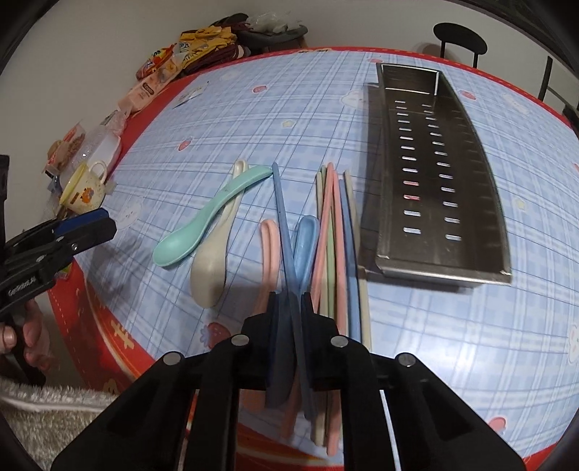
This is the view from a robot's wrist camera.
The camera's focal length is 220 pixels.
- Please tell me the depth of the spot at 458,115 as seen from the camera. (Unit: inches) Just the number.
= 6.2
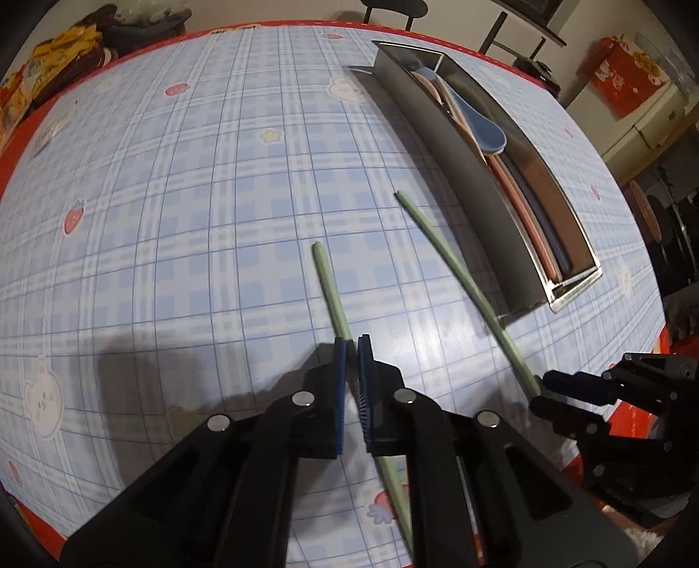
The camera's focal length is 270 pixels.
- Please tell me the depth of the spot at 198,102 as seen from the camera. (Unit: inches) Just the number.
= 6.9
